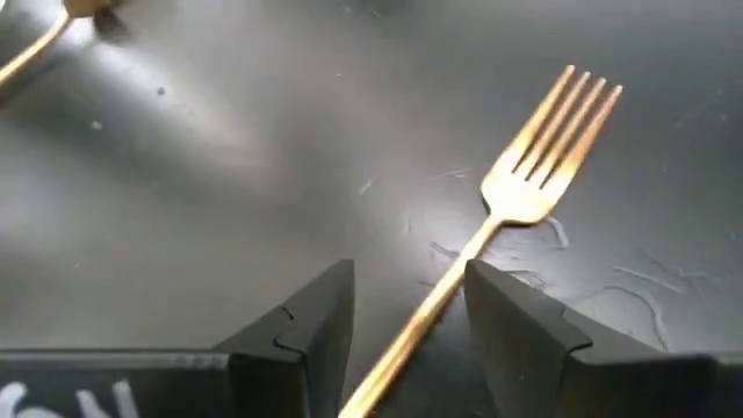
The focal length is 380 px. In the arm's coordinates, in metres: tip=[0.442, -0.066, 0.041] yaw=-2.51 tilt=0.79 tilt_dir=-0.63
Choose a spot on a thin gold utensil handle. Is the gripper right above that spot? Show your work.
Thin gold utensil handle: pixel (373, 388)
Spot straight below the gripper: (433, 295)
Gap right in the picture ~ -0.024 m
Gap up in the picture ~ -0.033 m
Picture right, in the arm's axes = (cos(yaw), sin(yaw)) = (cos(-2.51), sin(-2.51)) = (-0.807, -0.590)
Picture up, in the arm's axes = (-sin(yaw), cos(yaw)) = (0.590, -0.807)
Move = gap right * picture right + gap up * picture up = -0.024 * (-0.807, -0.590) + (-0.033) * (0.590, -0.807) = (0.000, 0.041) m
New position = tip + move = (0.442, -0.066) + (0.000, 0.041) = (0.442, -0.025) m
Length of the move = sqrt(0.000**2 + 0.041**2) = 0.041 m
Lined up (within 0.02 m)? 0.041 >= 0.02, so no
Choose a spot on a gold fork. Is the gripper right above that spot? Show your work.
Gold fork: pixel (527, 179)
Spot straight below the gripper: (433, 295)
Gap right in the picture ~ 0.039 m
Gap up in the picture ~ 0.043 m
Picture right, in the arm's axes = (cos(yaw), sin(yaw)) = (cos(-2.51), sin(-2.51)) = (-0.807, -0.590)
Picture up, in the arm's axes = (-sin(yaw), cos(yaw)) = (0.590, -0.807)
Move = gap right * picture right + gap up * picture up = 0.039 * (-0.807, -0.590) + 0.043 * (0.590, -0.807) = (-0.006, -0.058) m
New position = tip + move = (0.442, -0.066) + (-0.006, -0.058) = (0.436, -0.124) m
Length of the move = sqrt((-0.006)**2 + (-0.058)**2) = 0.058 m
Lined up (within 0.02 m)? 0.058 >= 0.02, so no
